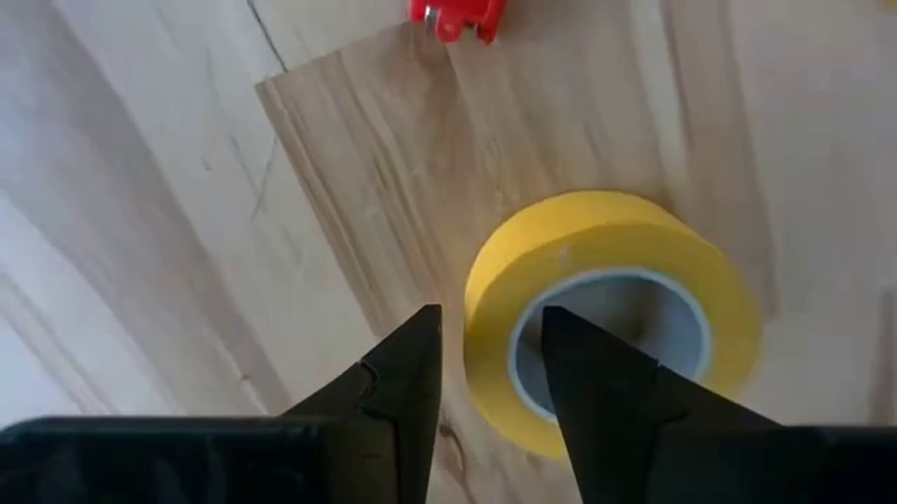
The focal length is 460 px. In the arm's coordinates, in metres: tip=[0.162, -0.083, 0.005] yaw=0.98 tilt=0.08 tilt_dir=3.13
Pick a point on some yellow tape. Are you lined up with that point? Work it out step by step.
Yellow tape: pixel (614, 321)
Going straight down, the gripper lands at: (493, 335)
Offset right in the picture ≈ 0.029 m
Offset up in the picture ≈ 0.003 m
Picture right, in the arm's axes = (cos(yaw), sin(yaw)) = (cos(0.98), sin(0.98)) = (0.557, 0.830)
Picture up, in the arm's axes = (-sin(yaw), cos(yaw)) = (-0.830, 0.557)
Move = offset right × picture right + offset up × picture up = 0.029 × (0.557, 0.830) + 0.003 × (-0.830, 0.557) = (0.014, 0.026) m
New position = tip + move = (0.162, -0.083) + (0.014, 0.026) = (0.176, -0.057) m
Distance to move = √(0.014² + 0.026²) = 0.030 m
Lined up (within 0.02 m)? 0.030 ≥ 0.02, so no
